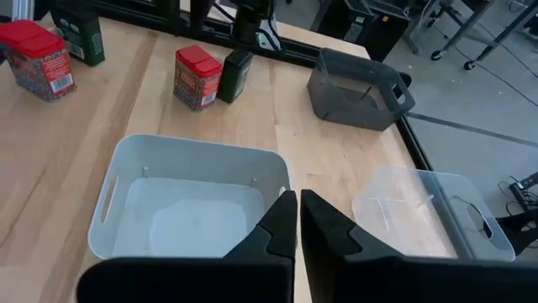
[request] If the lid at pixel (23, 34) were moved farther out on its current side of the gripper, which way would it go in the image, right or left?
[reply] left
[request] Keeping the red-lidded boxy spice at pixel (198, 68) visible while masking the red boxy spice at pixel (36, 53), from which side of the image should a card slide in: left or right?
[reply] left
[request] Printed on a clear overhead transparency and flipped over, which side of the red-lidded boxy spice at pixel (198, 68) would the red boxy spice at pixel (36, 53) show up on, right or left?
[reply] right
